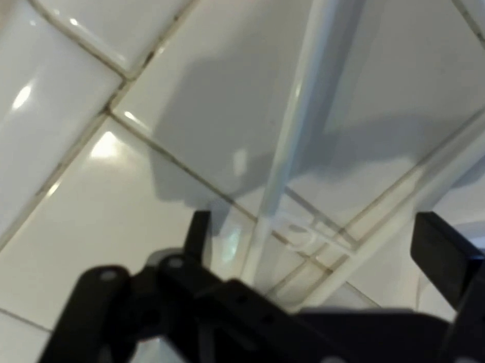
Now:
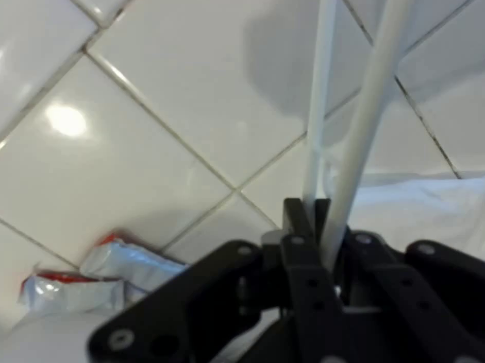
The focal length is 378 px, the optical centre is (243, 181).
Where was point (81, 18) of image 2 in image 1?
[100, 71]
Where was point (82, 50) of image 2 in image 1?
[104, 111]
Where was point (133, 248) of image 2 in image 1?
hidden
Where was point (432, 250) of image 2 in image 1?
on the gripper
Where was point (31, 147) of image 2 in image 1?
[52, 234]
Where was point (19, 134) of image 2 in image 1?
[36, 221]
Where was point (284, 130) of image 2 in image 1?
[372, 179]
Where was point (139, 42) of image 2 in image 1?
[177, 92]
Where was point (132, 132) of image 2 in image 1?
[175, 204]
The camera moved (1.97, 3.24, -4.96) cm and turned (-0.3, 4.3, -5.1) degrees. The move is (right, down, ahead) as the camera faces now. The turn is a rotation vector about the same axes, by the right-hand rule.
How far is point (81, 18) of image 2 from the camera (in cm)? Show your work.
Match in image 1: (100, 71)
Lens distortion: small
Corrected for the turn = (100, 71) rotated by (0.3, -4.3, 5.1) degrees = (77, 51)
Disparity in y = 51 − 18 = 33 px
Pixels from centre = 51 − 181 = -130 px
Depth = (focal length × move down − pixels from centre × move ahead) / disparity = (378 × 3.24 − (-130) × (-4.96)) / 33 = (1224.72 − 644.8) / 33 = 579.92 / 33 = 17.6 cm
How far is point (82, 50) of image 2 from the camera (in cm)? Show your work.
Match in image 1: (104, 111)
Lens distortion: small
Corrected for the turn = (104, 111) rotated by (0.3, -4.3, 5.1) degrees = (78, 93)
Disparity in y = 93 − 50 = 43 px
Pixels from centre = 93 − 181 = -88 px
Depth = (focal length × move down − pixels from centre × move ahead) / disparity = (378 × 3.24 − (-88) × (-4.96)) / 43 = (1224.72 − 436.48) / 43 = 788.24 / 43 = 18.3 cm
